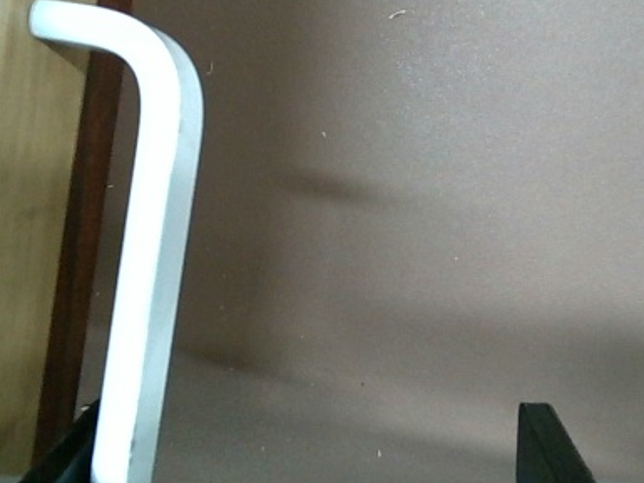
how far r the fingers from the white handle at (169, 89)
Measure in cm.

roughly 9.8 cm

